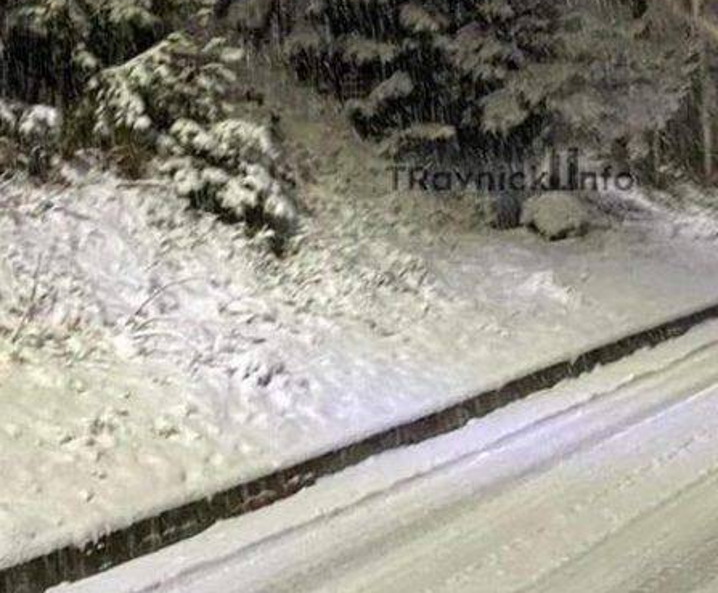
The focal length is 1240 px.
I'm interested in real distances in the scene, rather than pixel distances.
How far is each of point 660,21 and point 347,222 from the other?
1071cm

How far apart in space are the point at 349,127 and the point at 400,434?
8.43 meters

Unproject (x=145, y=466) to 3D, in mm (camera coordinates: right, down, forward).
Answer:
(-1243, 1003, 7573)

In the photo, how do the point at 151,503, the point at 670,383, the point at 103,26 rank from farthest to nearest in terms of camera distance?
the point at 103,26
the point at 670,383
the point at 151,503

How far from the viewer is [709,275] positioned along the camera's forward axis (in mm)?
15881

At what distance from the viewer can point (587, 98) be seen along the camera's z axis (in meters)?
15.9

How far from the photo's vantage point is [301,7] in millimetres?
16552

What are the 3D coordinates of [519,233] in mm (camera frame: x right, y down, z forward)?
(2117, -825, 16209)

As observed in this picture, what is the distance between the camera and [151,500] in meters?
7.15

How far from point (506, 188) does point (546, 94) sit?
152 centimetres

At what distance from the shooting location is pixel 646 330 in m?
12.5

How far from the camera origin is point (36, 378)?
826cm

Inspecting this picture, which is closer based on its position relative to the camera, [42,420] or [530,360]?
[42,420]

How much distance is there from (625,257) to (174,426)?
8.99 metres

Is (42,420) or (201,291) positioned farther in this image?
(201,291)

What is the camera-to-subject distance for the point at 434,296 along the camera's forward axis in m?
12.3

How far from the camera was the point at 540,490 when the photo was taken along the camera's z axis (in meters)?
7.14

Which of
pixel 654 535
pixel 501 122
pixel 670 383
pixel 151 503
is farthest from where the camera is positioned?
pixel 501 122

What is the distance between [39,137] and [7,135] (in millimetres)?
271

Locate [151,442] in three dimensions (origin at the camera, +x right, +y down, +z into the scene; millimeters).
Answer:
(-1261, 900, 7908)

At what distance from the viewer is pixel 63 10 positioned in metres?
11.3

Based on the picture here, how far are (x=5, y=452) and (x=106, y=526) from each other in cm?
88
